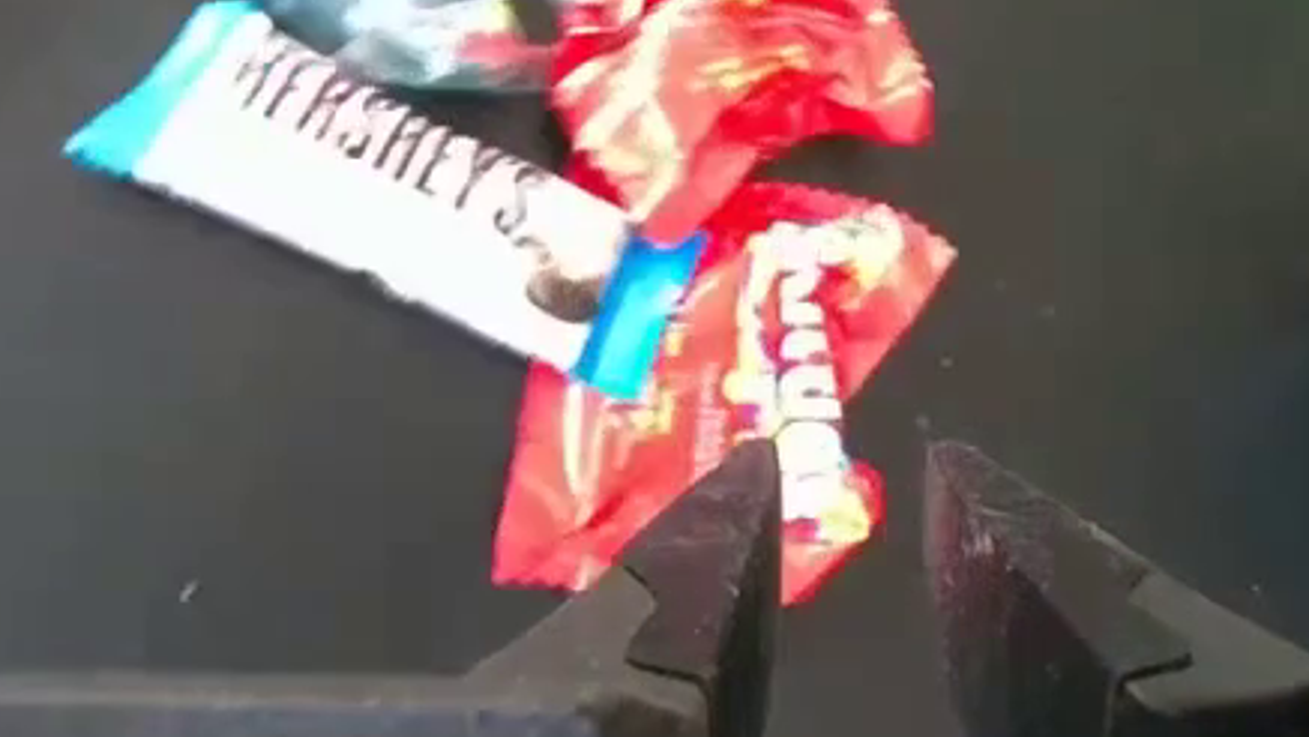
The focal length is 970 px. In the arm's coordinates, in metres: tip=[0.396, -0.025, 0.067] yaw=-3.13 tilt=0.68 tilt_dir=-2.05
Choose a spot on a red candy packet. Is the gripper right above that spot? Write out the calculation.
Red candy packet: pixel (738, 55)
Going straight down, the gripper lands at: (681, 519)
Gap right in the image ~ 0.003 m
Gap up in the image ~ 0.084 m
Image right, in the arm's axes = (cos(yaw), sin(yaw)) = (cos(-3.13), sin(-3.13)) = (-1.000, -0.012)
Image up, in the arm's axes = (-sin(yaw), cos(yaw)) = (0.012, -1.000)
Move = gap right * image right + gap up * image up = 0.003 * (-1.000, -0.012) + 0.084 * (0.012, -1.000) = (-0.002, -0.084) m
Goal = tip + move = (0.396, -0.025) + (-0.002, -0.084) = (0.394, -0.109) m
Length of the move = sqrt((-0.002)**2 + (-0.084)**2) = 0.084 m
Lined up (within 0.02 m)? 0.084 >= 0.02, so no
